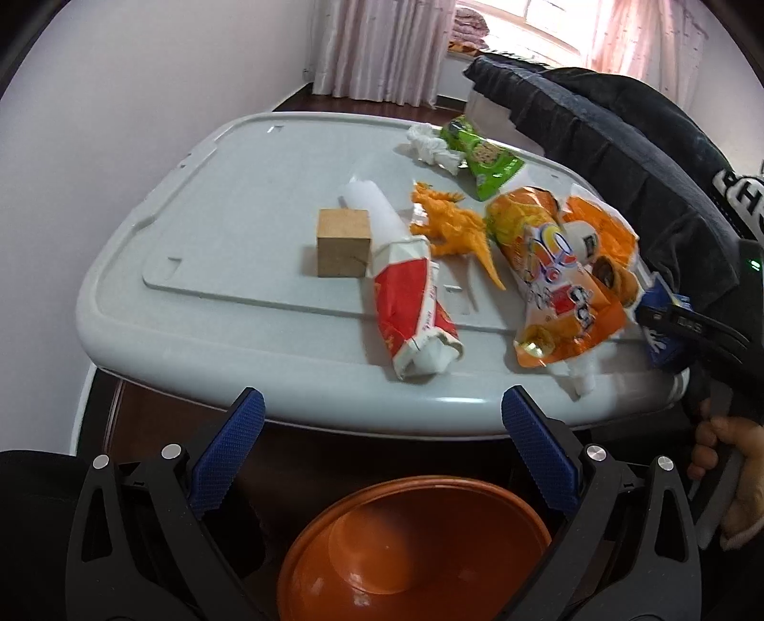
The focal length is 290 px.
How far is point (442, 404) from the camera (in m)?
0.16
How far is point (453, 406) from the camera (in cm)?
15.8
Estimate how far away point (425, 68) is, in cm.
139.4
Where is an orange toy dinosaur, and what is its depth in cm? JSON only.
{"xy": [454, 225], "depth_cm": 21.5}
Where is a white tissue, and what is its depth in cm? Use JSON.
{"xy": [430, 148], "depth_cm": 31.3}
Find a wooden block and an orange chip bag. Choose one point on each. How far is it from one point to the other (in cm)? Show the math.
Wooden block: pixel (344, 241), depth ≈ 18.2 cm
Orange chip bag: pixel (549, 277), depth ≈ 17.1 cm
Difference across the image ≈ 13.6 cm
Depth difference = 18.2 - 17.1 = 1.1 cm
Distance = sqrt(difference across the image^2 + depth difference^2) = sqrt(13.6^2 + 1.1^2) = 13.6 cm
